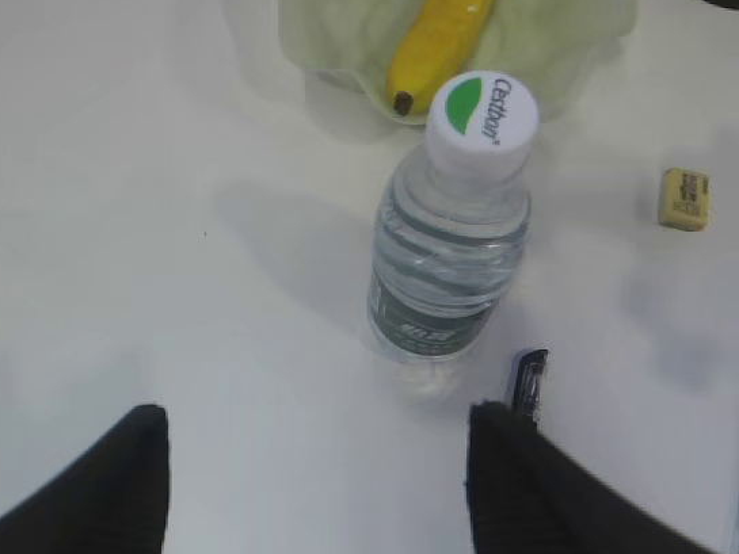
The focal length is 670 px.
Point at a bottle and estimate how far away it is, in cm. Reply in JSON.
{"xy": [453, 230], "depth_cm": 23.1}
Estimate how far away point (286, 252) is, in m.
0.380
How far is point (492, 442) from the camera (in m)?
0.103
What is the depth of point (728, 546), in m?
0.309
